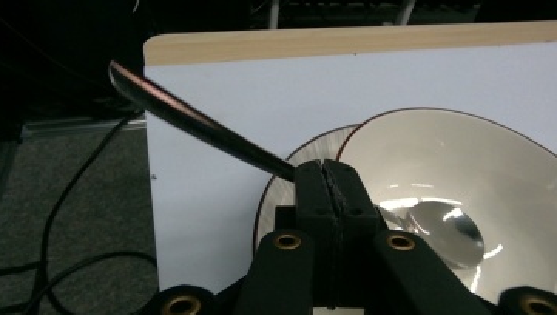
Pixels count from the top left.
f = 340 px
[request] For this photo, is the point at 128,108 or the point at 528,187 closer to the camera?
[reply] the point at 528,187
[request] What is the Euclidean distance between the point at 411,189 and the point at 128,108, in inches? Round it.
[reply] 48 inches
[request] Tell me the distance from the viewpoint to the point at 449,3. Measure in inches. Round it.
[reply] 85 inches
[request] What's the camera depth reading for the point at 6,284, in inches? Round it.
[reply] 32 inches
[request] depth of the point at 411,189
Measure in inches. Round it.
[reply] 7 inches
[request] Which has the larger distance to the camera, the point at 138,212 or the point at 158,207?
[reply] the point at 138,212
